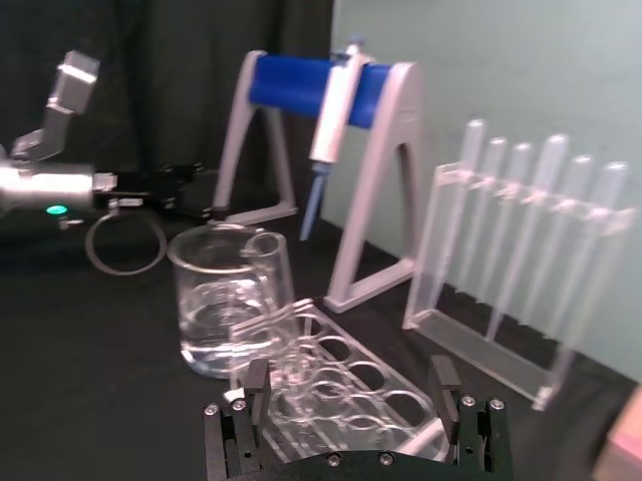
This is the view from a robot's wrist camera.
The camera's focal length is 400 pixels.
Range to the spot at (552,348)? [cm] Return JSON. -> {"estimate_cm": 43.3}
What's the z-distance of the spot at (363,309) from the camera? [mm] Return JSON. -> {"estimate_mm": 486}
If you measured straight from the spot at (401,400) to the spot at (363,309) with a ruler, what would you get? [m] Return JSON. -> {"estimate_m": 0.146}
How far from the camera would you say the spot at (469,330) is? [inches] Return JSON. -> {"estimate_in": 17.8}
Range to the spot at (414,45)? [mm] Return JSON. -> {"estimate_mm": 838}
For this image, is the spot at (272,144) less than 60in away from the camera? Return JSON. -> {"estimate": true}
